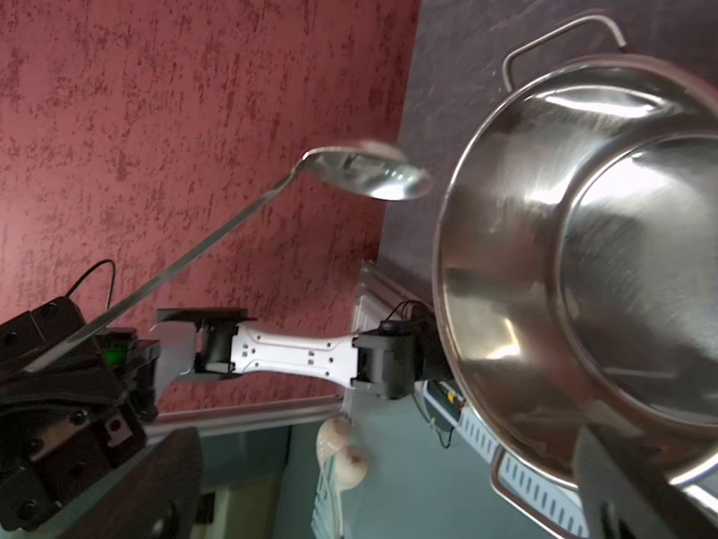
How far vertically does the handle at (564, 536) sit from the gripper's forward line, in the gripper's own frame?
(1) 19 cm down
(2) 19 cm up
1
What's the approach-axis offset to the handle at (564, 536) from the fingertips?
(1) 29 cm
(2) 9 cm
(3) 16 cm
2
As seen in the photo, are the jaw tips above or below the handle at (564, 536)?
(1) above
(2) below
1
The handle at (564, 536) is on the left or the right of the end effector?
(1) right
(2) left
1
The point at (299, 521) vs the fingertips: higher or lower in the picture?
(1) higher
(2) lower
2
